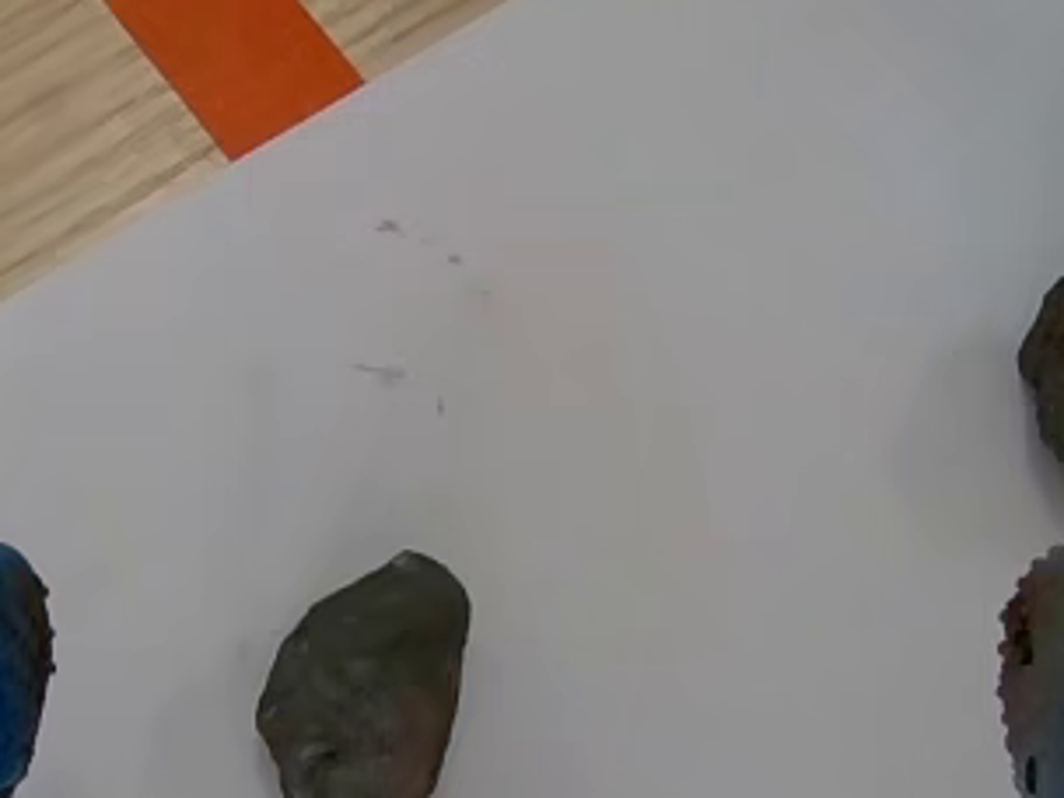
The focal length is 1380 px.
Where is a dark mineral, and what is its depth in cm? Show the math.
Pixel: (365, 680)
Edges: (270, 672), (453, 721)
Size in the image = sqrt((453 - 270)^2 + (721 - 672)^2) = 189 px
Physical size ≈ 1.8 cm
Depth = focal length * physical size / size in the image = 1380 * 1.8 / 189 = 13.1 cm
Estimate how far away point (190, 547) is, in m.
0.149
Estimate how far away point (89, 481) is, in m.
0.149
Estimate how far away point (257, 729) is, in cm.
13.6
